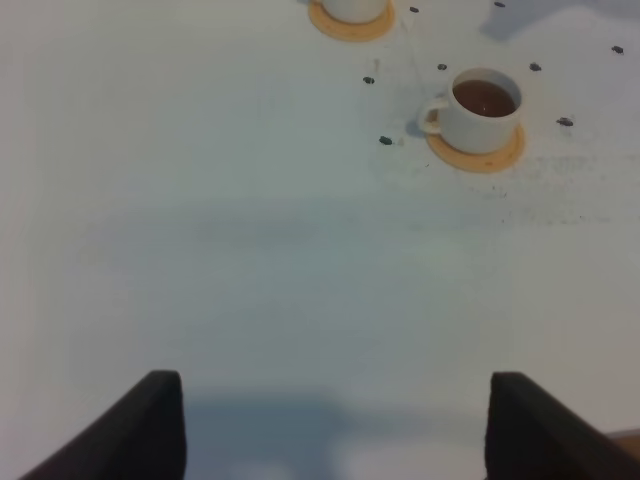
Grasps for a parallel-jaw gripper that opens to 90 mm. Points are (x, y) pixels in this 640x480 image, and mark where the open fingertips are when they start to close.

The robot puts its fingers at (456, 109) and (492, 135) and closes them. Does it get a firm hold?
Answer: No

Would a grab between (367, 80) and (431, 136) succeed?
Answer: No

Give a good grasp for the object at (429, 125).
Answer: [[419, 105], [526, 141]]

